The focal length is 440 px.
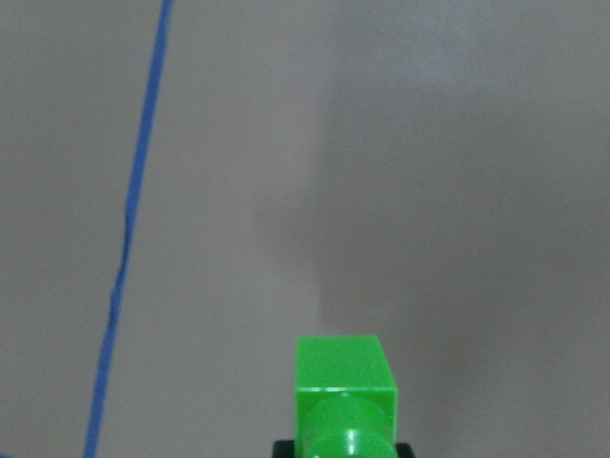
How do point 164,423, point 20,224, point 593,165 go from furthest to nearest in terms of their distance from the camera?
point 20,224 > point 164,423 > point 593,165

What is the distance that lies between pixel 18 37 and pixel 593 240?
43.5cm

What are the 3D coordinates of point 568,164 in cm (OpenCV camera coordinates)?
(16.4, -3.9, 27.5)

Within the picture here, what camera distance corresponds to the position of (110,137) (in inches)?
12.83

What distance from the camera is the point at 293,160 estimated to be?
30.3cm

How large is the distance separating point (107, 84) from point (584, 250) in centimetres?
34.6

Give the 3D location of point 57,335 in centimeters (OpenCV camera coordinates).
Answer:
(-18.6, 8.1, 32.9)

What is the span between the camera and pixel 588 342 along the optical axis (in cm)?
27.1

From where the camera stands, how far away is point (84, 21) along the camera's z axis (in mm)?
331

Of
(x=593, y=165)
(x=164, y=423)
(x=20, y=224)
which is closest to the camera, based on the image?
(x=593, y=165)

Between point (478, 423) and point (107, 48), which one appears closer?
point (478, 423)

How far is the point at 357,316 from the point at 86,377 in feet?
0.674

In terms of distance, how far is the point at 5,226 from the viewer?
0.339 m

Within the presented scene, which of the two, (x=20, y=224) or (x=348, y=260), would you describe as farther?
(x=20, y=224)

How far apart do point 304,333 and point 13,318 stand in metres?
0.225

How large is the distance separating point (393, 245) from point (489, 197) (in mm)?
68

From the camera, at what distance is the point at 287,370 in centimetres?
30.1

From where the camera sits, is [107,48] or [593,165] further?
[107,48]

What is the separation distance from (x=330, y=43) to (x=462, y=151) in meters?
0.115

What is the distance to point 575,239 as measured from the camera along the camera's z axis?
273 millimetres

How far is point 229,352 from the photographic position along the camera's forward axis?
0.307 meters

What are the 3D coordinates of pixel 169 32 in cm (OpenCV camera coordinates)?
(-9.9, -14.1, 32.0)

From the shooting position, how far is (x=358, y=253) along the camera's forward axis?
295 mm
